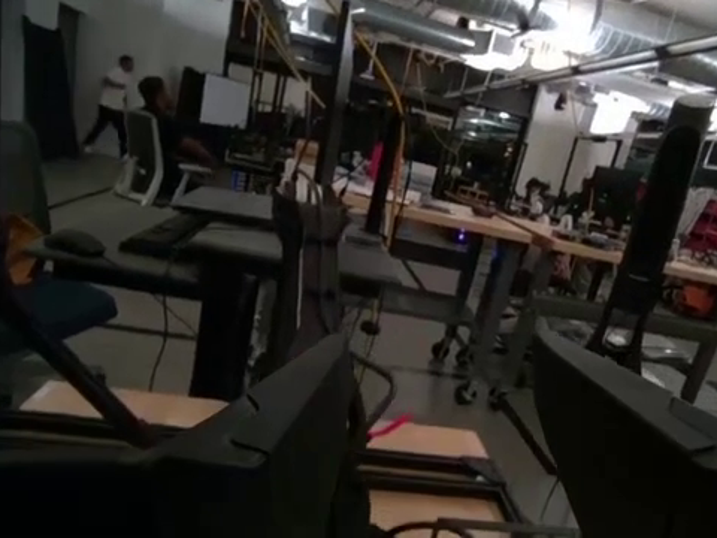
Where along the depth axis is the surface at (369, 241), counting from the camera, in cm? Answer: Depth: 139.0 cm.
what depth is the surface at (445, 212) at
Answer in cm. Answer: 254.7 cm.
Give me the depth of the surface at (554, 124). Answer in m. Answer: The camera is 5.163 m from the surface at (554, 124).
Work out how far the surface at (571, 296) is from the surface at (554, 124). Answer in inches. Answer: Approximately 127.9 in.
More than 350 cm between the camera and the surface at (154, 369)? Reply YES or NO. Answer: NO
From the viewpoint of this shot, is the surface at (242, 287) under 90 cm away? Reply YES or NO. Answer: NO
